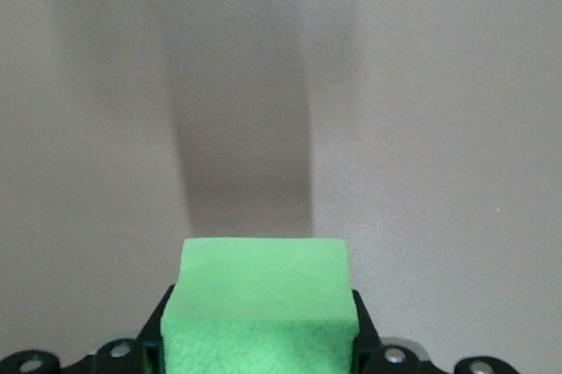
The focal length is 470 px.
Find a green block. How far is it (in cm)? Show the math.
Position in the image: (259, 319)
Endpoints: (163, 335), (355, 335)
Apparent span = 355 - 163 = 192 px
Physical span ~ 5.1 cm
Distance from the camera = focal length * physical span / apparent span = 470 * 5.1 / 192 = 12.5 cm
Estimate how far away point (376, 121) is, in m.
0.239
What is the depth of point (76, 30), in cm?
22.9
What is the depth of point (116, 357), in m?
0.112
